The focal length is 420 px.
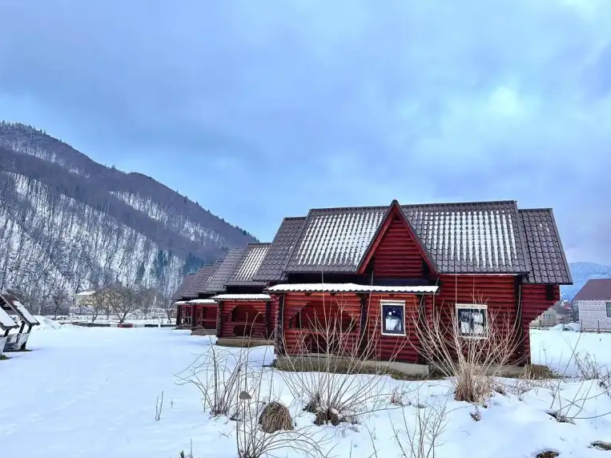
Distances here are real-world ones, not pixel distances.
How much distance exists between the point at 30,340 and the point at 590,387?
3073cm

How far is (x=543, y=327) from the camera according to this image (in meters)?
74.3

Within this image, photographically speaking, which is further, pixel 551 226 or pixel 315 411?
pixel 551 226

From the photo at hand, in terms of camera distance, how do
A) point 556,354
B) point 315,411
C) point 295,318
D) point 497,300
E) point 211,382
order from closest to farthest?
1. point 315,411
2. point 211,382
3. point 497,300
4. point 295,318
5. point 556,354

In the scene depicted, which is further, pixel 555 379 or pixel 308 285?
pixel 308 285

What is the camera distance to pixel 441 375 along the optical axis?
14758 mm

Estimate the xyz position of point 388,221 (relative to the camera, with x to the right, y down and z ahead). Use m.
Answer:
(3.29, -0.29, 16.64)

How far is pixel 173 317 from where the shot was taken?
78.3m

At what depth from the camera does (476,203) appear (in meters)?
18.5

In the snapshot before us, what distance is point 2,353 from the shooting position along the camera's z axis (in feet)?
56.7

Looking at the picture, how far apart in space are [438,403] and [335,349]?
27.0 ft

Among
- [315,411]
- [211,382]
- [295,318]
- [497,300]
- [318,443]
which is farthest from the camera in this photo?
[295,318]

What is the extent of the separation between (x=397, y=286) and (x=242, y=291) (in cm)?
1350

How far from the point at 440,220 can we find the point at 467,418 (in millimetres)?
11827

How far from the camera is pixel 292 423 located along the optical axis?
7.11 meters

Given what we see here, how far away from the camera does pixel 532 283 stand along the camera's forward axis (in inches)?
600

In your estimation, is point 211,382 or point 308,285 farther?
point 308,285

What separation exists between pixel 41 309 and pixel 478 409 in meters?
80.9

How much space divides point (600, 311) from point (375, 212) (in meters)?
48.1

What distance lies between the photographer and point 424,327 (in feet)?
46.1

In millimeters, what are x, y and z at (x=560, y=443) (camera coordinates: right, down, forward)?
(3829, 3218, 6374)

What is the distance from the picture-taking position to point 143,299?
78.1m

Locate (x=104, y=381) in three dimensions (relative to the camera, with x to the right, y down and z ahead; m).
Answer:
(-5.86, 4.45, 12.02)
